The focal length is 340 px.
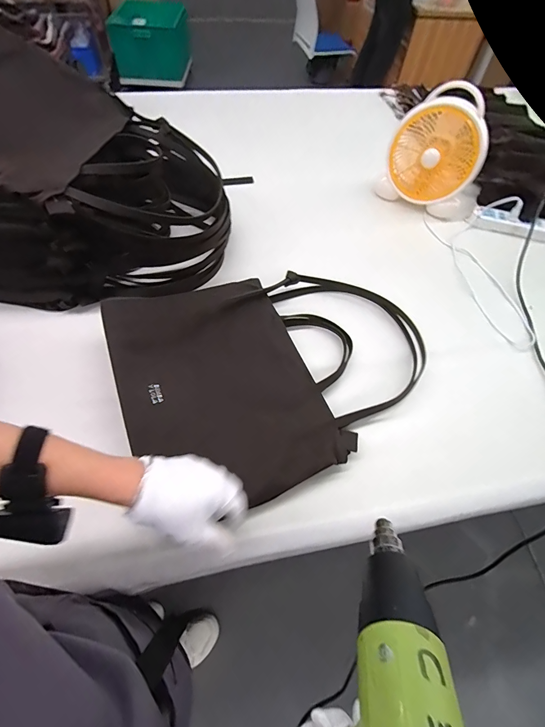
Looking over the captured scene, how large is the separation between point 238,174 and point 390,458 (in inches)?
30.09

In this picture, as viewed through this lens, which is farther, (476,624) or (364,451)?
(476,624)

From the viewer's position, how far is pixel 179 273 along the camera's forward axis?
0.67 m

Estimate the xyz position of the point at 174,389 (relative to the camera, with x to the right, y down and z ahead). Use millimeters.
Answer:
(-150, 40, 522)

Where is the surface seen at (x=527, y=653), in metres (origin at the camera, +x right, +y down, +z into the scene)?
(0.723, 0.821, 0.963)

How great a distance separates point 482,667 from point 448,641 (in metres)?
0.10

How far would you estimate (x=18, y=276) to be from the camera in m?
0.60

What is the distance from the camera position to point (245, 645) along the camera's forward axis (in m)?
1.11

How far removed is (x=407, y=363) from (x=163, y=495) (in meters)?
0.46

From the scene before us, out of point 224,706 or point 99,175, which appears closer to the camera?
point 99,175

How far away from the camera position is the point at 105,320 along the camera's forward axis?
0.54m

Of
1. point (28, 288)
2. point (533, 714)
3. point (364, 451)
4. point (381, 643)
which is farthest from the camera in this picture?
point (533, 714)

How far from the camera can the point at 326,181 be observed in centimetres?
91.9

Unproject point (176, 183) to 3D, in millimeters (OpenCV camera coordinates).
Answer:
(-208, -390, 736)

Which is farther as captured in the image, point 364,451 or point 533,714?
point 533,714

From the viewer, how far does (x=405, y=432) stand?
562mm

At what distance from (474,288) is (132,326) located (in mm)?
682

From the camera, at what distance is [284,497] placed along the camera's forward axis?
1.605 ft

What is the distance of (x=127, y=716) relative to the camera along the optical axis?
21.9cm

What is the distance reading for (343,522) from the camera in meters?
0.47

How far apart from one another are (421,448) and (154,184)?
0.68 m

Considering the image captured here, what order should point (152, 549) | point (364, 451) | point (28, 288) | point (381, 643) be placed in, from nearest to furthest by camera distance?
point (381, 643)
point (152, 549)
point (364, 451)
point (28, 288)

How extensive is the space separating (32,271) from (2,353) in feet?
0.50
